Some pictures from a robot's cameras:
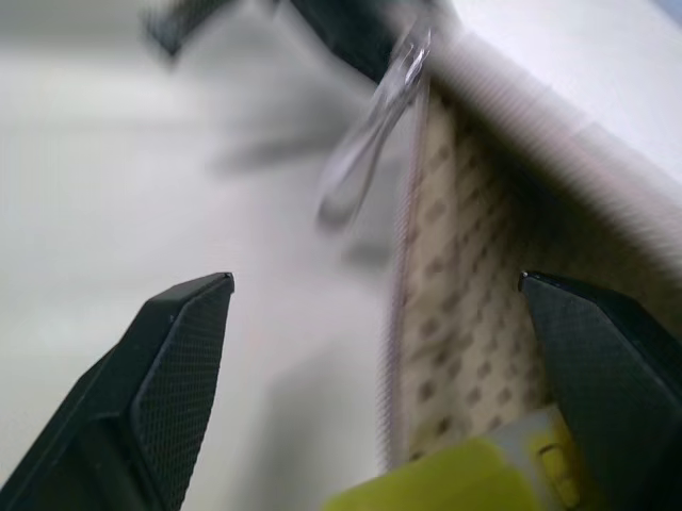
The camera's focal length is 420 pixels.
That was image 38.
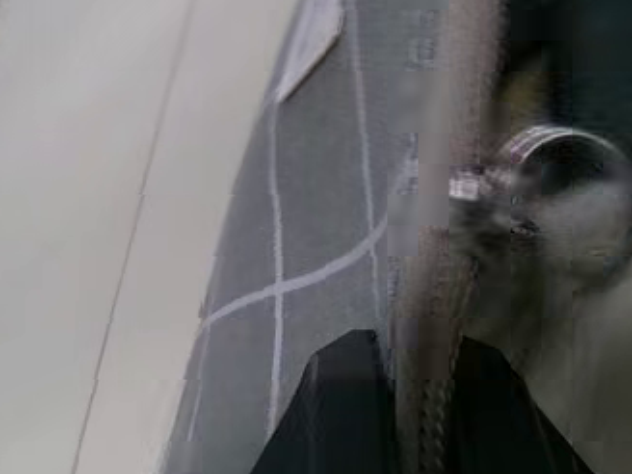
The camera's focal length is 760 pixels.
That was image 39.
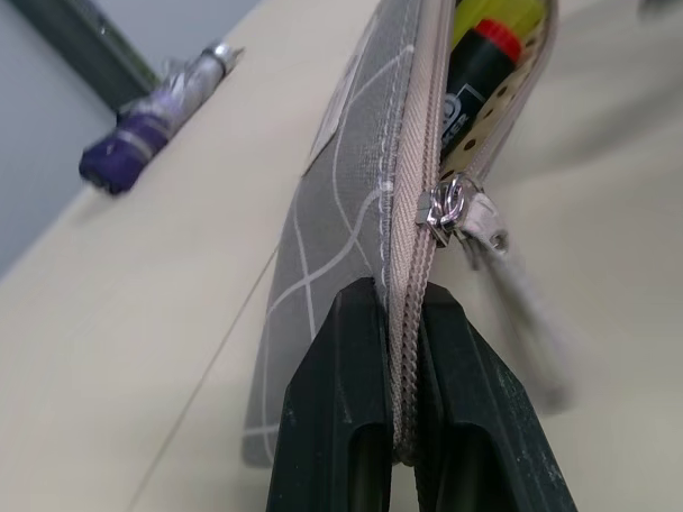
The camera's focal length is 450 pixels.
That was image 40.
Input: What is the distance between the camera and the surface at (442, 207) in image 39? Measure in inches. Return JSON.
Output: {"estimate_in": 2.8}
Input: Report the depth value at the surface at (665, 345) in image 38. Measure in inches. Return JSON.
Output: {"estimate_in": 2.5}
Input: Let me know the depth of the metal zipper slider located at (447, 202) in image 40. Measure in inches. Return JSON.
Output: {"estimate_in": 3.1}
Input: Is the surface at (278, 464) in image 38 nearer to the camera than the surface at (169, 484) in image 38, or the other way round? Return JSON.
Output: {"estimate": "surface at (169, 484) in image 38"}
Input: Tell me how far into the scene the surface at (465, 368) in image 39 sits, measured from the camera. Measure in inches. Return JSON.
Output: {"estimate_in": 3.0}
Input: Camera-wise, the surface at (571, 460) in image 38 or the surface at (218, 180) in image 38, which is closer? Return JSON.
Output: {"estimate": "surface at (571, 460) in image 38"}
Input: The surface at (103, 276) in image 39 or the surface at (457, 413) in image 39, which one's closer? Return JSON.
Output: {"estimate": "surface at (457, 413) in image 39"}
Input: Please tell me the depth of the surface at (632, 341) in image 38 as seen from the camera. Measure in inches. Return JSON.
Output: {"estimate_in": 2.5}
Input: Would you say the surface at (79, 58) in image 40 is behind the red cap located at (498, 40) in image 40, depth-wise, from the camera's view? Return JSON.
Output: {"estimate": true}
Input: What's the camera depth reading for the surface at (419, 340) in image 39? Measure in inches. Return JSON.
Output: {"estimate_in": 2.8}
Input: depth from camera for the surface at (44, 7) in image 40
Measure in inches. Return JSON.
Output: {"estimate_in": 29.6}
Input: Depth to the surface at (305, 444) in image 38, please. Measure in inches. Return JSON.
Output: {"estimate_in": 4.9}
